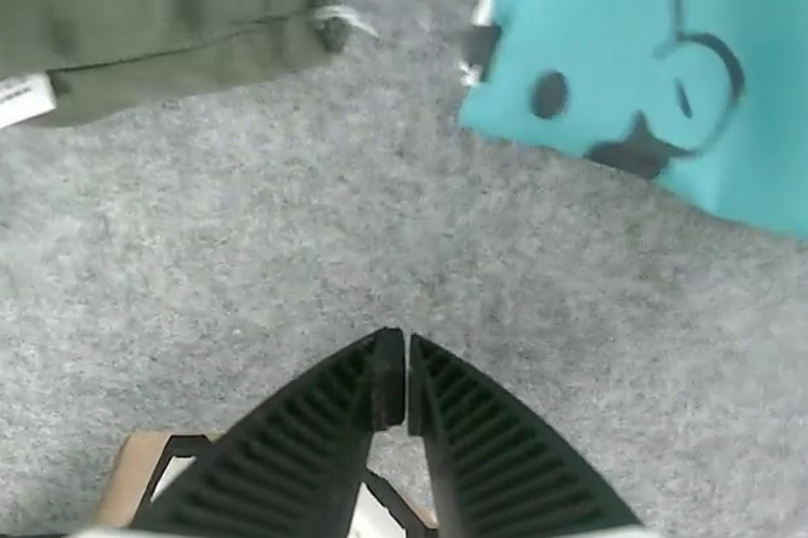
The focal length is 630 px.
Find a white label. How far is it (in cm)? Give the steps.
Pixel: (17, 102)
Endpoints: (11, 78), (24, 120)
Size in the image = sqrt((24 - 11)**2 + (120 - 78)**2) = 44 px
Physical size ~ 1.2 cm
Depth = focal length * physical size / size in the image = 630 * 1.2 / 44 = 17.2 cm
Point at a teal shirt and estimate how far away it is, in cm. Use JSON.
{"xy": [704, 61], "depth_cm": 15.1}
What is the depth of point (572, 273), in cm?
21.0
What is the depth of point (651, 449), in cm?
23.9
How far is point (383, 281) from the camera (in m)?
0.213
